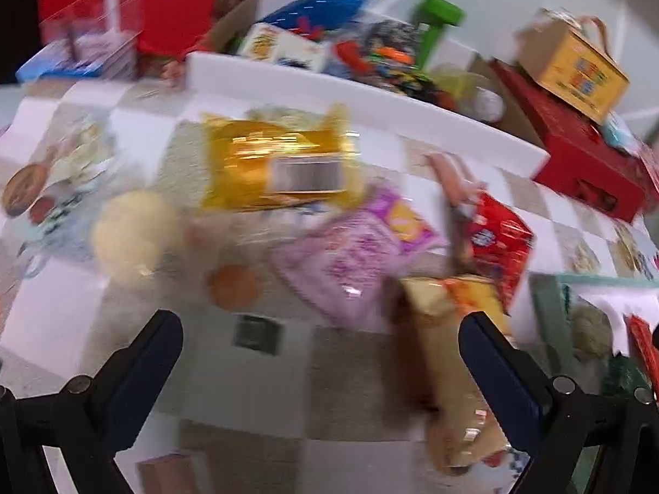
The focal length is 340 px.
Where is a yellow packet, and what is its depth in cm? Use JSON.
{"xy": [260, 166], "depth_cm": 18.9}
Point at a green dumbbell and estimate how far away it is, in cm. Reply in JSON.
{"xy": [436, 11], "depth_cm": 42.9}
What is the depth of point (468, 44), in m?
0.511
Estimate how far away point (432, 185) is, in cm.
26.7
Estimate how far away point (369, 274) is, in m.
0.176
